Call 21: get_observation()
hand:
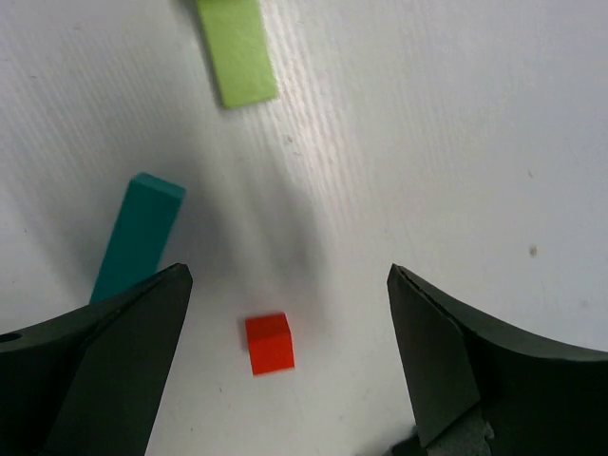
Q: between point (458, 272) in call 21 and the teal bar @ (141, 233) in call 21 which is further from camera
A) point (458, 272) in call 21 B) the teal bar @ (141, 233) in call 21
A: A) point (458, 272) in call 21
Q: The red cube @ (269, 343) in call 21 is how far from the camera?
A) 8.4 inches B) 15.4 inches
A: A) 8.4 inches
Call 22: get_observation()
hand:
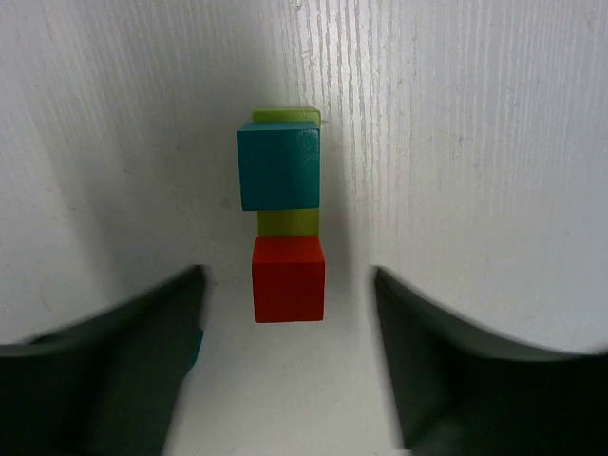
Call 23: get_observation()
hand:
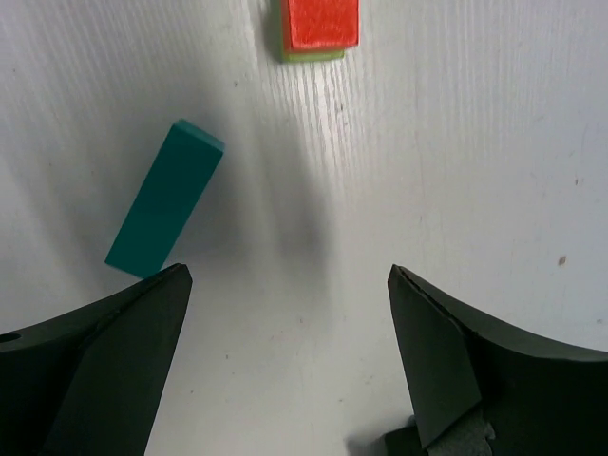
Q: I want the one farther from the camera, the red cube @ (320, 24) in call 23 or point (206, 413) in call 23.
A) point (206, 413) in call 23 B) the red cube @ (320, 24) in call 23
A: A) point (206, 413) in call 23
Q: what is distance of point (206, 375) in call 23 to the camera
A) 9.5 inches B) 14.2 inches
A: A) 9.5 inches
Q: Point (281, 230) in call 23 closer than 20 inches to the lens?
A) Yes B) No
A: A) Yes
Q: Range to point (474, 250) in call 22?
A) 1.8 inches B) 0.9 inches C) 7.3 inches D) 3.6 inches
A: C) 7.3 inches
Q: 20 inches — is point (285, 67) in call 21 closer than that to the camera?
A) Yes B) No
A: A) Yes
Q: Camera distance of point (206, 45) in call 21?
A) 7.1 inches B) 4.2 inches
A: A) 7.1 inches
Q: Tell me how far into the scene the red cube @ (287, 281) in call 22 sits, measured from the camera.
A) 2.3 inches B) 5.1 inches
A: B) 5.1 inches
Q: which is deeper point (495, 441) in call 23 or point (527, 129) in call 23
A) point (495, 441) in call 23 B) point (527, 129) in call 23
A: B) point (527, 129) in call 23
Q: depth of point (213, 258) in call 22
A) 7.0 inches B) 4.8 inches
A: A) 7.0 inches
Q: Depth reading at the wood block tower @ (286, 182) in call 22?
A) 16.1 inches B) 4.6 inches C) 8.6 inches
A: B) 4.6 inches
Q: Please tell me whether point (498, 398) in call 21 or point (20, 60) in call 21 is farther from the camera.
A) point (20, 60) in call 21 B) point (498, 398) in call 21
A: A) point (20, 60) in call 21
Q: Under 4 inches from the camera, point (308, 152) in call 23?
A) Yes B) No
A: B) No
